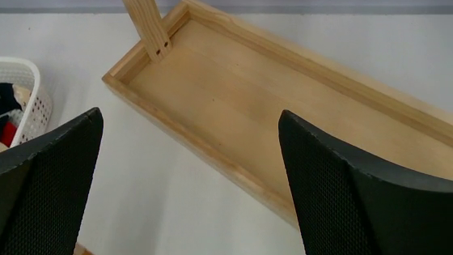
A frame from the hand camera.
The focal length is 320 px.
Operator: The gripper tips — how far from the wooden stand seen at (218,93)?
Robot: About 40.0 cm from the wooden stand seen at (218,93).
